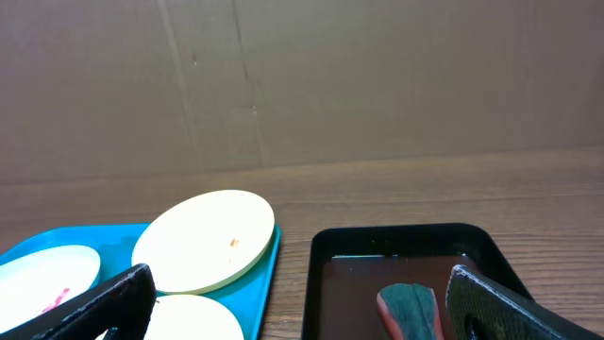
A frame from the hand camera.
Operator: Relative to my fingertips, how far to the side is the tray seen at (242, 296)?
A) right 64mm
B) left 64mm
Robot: B) left 64mm
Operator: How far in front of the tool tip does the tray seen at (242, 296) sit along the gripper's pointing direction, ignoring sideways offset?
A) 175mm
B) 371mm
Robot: A) 175mm
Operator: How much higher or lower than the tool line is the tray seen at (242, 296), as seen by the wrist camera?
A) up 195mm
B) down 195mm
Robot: B) down 195mm
